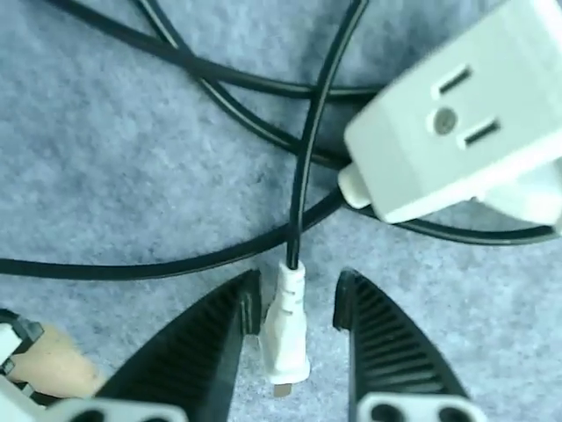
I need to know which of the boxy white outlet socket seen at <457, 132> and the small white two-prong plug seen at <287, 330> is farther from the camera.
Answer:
the small white two-prong plug
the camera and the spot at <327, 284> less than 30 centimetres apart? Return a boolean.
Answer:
true
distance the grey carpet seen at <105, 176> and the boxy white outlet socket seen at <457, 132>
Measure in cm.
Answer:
approx. 10.0 centimetres
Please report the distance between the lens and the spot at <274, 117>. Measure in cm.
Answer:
approx. 11.2 centimetres
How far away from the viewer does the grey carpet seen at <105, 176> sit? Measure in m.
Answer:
approx. 0.122 metres
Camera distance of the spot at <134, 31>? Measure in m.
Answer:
approx. 0.100 metres
